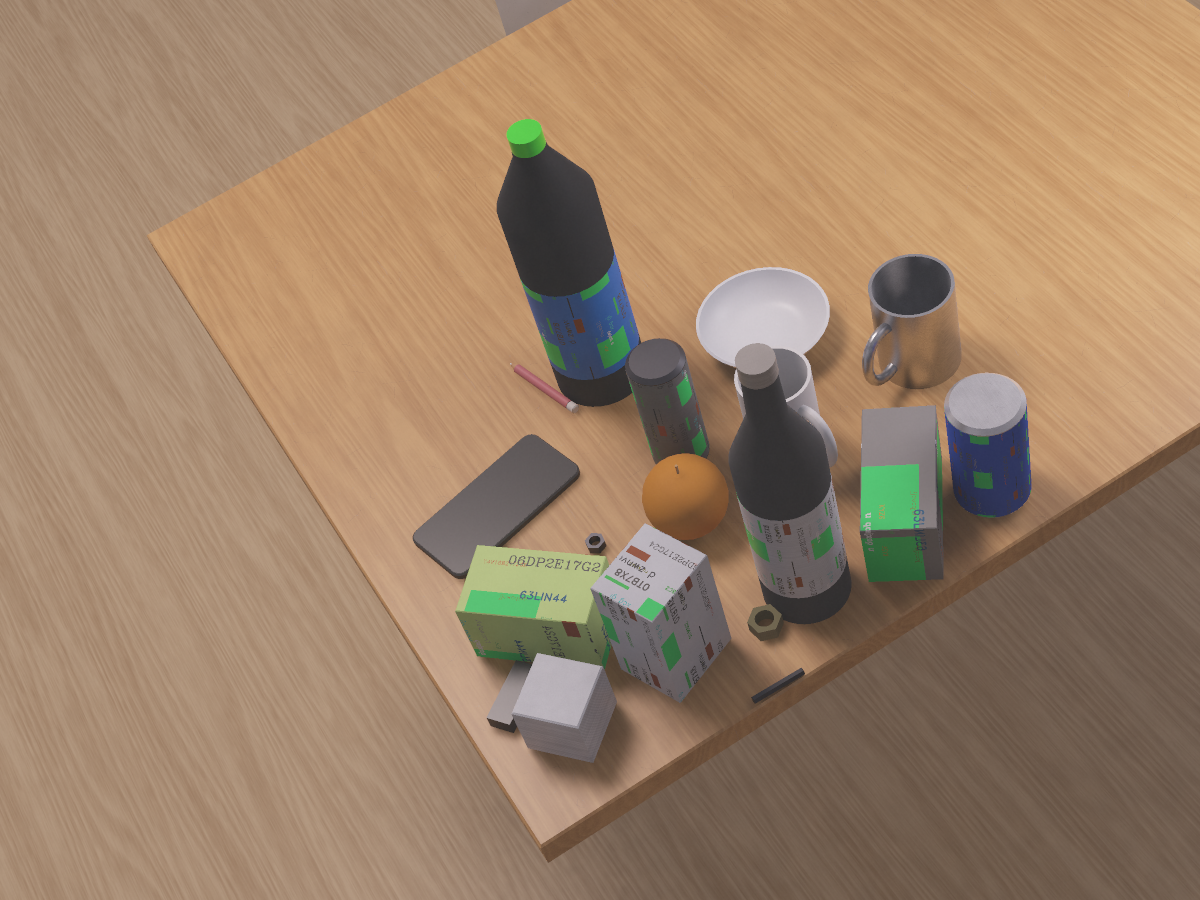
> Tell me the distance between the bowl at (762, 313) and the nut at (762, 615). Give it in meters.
Going straight from the bowl at (762, 313) to the nut at (762, 615) covers 0.34 m.
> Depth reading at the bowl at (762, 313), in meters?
Measured from the camera, the bowl at (762, 313) is 1.83 m away.
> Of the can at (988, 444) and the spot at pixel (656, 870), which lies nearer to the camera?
Of the can at (988, 444) and the spot at pixel (656, 870), the camera is closer to the can at (988, 444).
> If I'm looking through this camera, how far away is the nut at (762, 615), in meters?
The distance from the camera to the nut at (762, 615) is 1.61 m.
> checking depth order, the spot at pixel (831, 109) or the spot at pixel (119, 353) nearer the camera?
For the spot at pixel (831, 109) versus the spot at pixel (119, 353), closer to the camera is the spot at pixel (831, 109).
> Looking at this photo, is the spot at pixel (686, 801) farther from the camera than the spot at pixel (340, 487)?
yes
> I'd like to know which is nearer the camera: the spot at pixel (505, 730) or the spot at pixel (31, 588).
Of the spot at pixel (31, 588) and the spot at pixel (505, 730), the one nearer the lens is the spot at pixel (505, 730).
